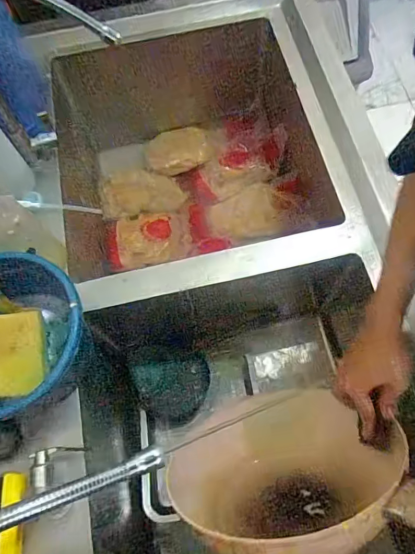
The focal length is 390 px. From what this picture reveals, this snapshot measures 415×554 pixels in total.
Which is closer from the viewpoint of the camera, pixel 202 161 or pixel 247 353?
pixel 247 353

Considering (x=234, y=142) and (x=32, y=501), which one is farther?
(x=234, y=142)

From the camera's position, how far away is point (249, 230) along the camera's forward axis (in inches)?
35.54

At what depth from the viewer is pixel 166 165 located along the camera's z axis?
971 millimetres

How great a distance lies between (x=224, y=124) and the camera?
100.7cm

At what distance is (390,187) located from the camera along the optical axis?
950mm

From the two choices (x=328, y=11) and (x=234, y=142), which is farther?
(x=328, y=11)

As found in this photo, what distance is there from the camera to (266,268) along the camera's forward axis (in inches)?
23.34

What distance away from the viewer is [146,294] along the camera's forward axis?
0.591 meters

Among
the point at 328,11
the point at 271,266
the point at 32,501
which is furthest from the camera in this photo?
the point at 328,11

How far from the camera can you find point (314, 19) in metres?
1.065

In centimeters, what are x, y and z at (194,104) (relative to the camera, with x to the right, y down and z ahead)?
(-3.0, -42.1, 98.3)

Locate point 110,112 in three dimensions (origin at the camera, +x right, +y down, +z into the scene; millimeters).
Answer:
(-224, -385, 948)

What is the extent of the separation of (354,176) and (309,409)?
0.663 m

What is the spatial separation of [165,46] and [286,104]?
0.331m

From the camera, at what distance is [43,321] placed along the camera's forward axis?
522mm

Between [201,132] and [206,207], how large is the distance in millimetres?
210

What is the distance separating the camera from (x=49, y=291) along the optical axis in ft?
1.715

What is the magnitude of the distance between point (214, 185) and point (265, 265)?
41.3 cm

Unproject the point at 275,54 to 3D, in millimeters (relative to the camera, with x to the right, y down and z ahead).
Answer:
(154, -498, 896)

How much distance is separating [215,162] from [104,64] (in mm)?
308

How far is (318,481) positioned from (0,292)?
495 mm

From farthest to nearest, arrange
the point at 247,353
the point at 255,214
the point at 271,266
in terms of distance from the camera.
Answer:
1. the point at 255,214
2. the point at 247,353
3. the point at 271,266
